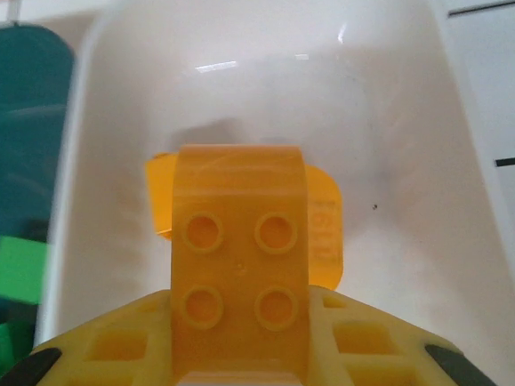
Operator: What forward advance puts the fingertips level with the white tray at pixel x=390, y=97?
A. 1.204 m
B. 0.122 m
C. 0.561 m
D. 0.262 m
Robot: B. 0.122 m
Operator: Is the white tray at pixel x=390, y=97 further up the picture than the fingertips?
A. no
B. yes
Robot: B. yes
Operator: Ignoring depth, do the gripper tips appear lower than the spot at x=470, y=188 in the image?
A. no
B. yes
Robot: B. yes
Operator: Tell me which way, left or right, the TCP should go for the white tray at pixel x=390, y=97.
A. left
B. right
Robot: B. right
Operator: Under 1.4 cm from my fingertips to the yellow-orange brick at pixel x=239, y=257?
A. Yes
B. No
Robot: B. No
